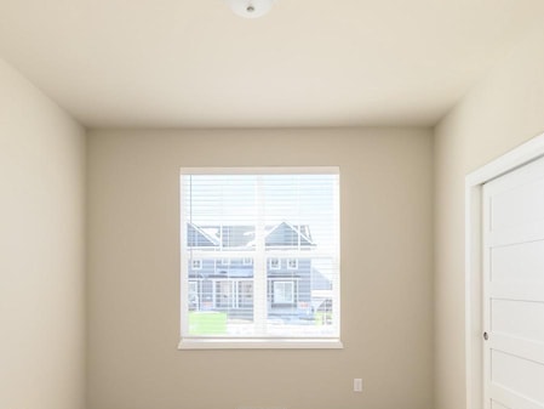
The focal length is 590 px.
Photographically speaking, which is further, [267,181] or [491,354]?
[267,181]

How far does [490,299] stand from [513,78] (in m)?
1.44

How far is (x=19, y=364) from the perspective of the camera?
11.9 feet

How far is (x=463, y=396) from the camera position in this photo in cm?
420

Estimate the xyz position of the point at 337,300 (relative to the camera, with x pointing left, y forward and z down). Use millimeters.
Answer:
(-562, 5061, 824)

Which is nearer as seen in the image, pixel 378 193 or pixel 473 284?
pixel 473 284

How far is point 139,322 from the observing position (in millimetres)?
4943

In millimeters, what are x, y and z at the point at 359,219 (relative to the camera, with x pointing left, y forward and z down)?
(-744, 5032, 124)

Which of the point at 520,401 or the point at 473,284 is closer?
the point at 520,401

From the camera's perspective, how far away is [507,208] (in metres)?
3.64

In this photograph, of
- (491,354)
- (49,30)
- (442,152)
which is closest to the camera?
(49,30)

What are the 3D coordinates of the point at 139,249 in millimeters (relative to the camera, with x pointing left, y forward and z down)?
(1135, 4989, 385)

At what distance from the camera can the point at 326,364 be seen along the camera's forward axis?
493cm

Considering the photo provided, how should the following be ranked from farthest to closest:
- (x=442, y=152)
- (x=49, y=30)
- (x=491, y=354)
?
(x=442, y=152), (x=491, y=354), (x=49, y=30)

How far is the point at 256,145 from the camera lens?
5.06 meters

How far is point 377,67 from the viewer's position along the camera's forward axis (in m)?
3.62

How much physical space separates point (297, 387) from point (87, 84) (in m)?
2.93

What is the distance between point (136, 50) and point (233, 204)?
211 centimetres

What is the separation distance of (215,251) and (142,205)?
75 centimetres

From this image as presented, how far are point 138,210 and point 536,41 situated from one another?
3295 mm

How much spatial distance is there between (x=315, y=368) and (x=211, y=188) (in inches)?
69.8

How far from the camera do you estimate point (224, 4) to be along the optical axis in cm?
273

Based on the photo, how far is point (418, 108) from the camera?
4.53 m
